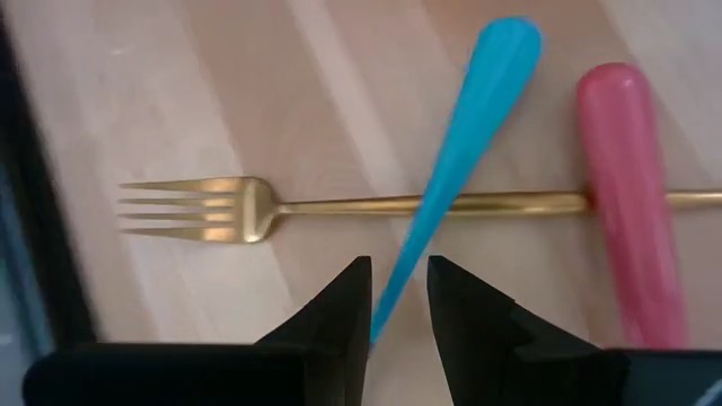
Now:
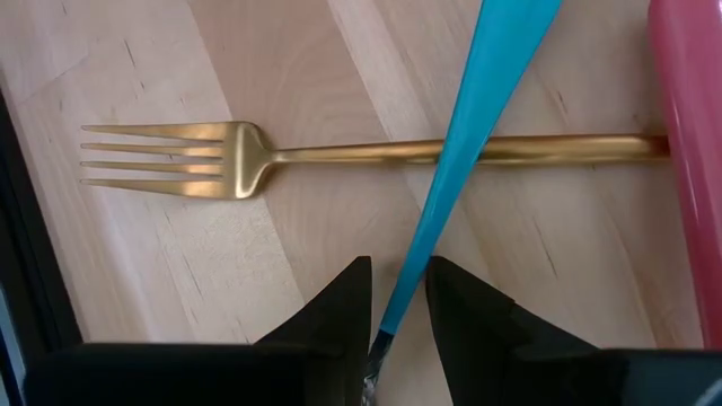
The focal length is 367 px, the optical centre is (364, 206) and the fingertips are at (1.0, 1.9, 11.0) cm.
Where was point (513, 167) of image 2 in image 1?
[478, 218]
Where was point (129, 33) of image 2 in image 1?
[155, 101]
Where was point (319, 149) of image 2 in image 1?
[318, 203]
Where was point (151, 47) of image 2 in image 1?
[175, 115]
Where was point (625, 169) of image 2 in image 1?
[566, 221]
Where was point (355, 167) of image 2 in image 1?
[348, 218]
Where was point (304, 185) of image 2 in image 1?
[304, 233]
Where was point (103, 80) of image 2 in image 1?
[133, 143]
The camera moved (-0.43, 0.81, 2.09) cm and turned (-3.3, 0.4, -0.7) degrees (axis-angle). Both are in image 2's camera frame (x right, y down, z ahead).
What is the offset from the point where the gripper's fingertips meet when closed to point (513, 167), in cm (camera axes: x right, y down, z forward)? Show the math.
Same point in image 1: (478, 218)
Lens distortion: small
Without the rotation = (478, 218) rotated by (3.3, -0.4, 0.7) degrees = (475, 198)
Shift in x = 475 - 513 = -38 px
Pixels from centre = 475 - 364 = 111 px
Depth = (focal length · move right - pixels from centre · move ahead) / shift = (367 · (-0.43) - 111 · 2.09) / (-38) = (-157.81 - 231.99) / (-38) = -389.8 / (-38) = 10.3 cm
Right of the camera = (x - centre x) · depth / focal length = (513 - 364) · 10.3 / 367 = 4.2 cm
Down from the camera = (y - centre y) · depth / focal length = (167 - 206) · 10.3 / 367 = -1.1 cm
Offset = (right, down, depth) - fingertips = (4.2, -1.1, 10.3) - (1.0, 1.9, 11.0) = (3.2, -3.0, -0.7) cm
Between the fingers? no
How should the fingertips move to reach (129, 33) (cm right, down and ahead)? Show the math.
Same point in image 1: (155, 101)
Lens distortion: small
Without the rotation = (155, 101) rotated by (3.3, -0.4, 0.7) degrees = (149, 75)
Shift in y = 75 - 33 = 42 px
Pixels from centre = 75 - 206 = -131 px
Depth = (focal length · move down - pixels from centre · move ahead) / shift = (367 · 0.81 - (-131) · 2.09) / 42 = (297.27 - (-273.79)) / 42 = 571.06 / 42 = 13.6 cm
Right of the camera = (x - centre x) · depth / focal length = (129 - 364) · 13.6 / 367 = -8.7 cm
Down from the camera = (y - centre y) · depth / focal length = (33 - 206) · 13.6 / 367 = -6.4 cm
Offset = (right, down, depth) - fingertips = (-8.7, -6.4, 13.6) - (1.0, 1.9, 11.0) = (-9.7, -8.3, 2.6) cm
Between the fingers? no
